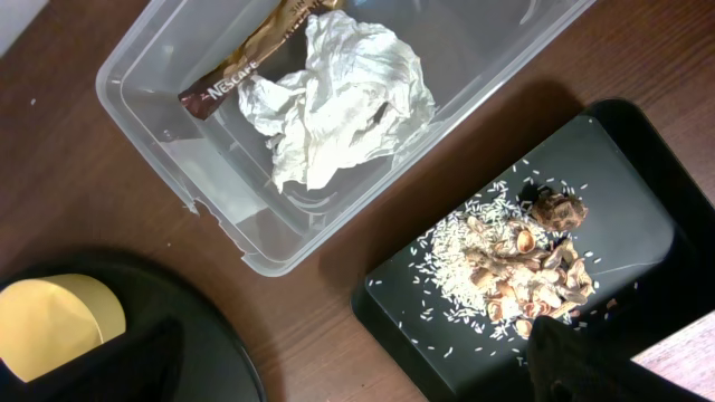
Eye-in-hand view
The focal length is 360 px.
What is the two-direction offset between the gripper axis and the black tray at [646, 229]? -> 24.9cm right, 8.0cm down
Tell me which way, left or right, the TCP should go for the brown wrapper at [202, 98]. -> Left
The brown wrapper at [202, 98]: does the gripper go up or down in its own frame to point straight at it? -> Up
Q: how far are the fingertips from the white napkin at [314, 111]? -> Around 22.4cm
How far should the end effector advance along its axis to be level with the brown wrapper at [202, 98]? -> Around 23.4cm
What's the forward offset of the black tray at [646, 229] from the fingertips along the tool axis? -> Around 20.0cm
